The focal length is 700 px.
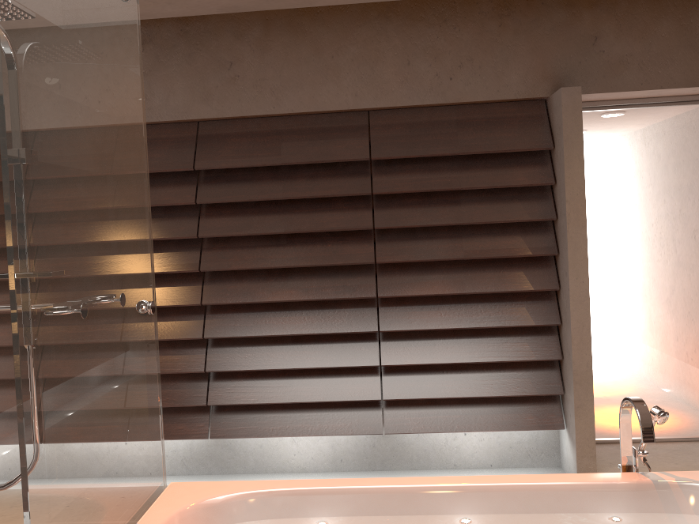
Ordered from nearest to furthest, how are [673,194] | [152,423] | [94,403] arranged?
[94,403], [152,423], [673,194]

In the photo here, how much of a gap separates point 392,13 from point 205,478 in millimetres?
2845

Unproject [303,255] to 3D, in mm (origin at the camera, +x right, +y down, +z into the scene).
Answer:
(-257, -35, 3889)

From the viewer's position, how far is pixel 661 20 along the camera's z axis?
3.78m

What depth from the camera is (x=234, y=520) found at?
2253 mm

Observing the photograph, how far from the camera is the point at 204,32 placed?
3902 mm

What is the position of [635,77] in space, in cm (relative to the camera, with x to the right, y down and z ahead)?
(154, -99, 380)

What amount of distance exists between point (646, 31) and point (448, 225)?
1.48 m

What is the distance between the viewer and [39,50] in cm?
162

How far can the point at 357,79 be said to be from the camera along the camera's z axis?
152 inches

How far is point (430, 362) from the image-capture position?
12.7 ft

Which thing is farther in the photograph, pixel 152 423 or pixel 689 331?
pixel 689 331

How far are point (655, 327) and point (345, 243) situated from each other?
6.16ft

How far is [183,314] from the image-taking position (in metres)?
3.98

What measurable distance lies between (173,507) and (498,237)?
2.34 m

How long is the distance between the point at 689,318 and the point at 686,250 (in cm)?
39

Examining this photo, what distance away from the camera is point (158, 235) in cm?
390

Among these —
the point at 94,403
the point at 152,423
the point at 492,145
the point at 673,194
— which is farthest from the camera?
the point at 673,194

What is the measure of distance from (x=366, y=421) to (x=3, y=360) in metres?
2.07

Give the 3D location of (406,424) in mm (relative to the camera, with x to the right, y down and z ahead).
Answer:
(311, 899, 3902)

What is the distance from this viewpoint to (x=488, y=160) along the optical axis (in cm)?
387

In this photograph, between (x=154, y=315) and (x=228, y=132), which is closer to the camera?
(x=154, y=315)

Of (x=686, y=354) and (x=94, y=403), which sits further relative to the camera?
(x=686, y=354)
